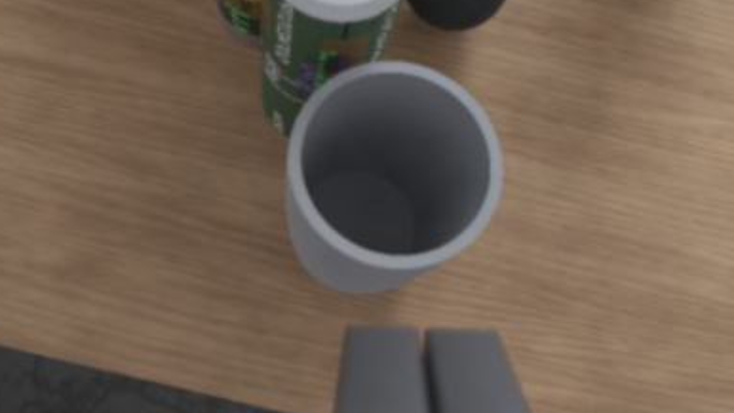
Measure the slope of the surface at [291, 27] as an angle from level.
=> 90 degrees.
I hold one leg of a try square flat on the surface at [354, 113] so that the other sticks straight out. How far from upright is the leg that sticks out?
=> 89 degrees.
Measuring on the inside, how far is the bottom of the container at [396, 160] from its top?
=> 10.6 centimeters.
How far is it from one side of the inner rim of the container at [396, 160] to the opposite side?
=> 6.8 centimeters.
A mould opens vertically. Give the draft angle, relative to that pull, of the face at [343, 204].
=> 90 degrees.
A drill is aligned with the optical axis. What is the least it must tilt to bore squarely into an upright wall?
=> 73 degrees.
